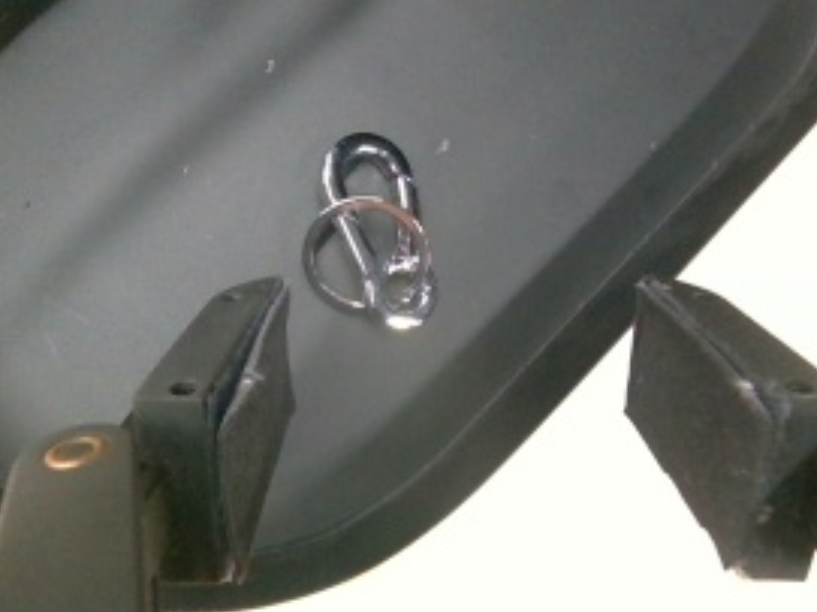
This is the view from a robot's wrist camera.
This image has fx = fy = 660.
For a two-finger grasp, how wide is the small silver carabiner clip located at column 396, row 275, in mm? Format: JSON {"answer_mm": 29}
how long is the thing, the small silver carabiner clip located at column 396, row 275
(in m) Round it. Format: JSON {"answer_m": 0.05}
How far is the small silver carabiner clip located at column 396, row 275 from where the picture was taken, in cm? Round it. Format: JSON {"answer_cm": 17}
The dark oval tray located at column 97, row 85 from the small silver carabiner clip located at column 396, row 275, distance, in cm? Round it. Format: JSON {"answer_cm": 9}
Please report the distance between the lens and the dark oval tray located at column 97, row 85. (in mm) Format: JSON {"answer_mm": 158}
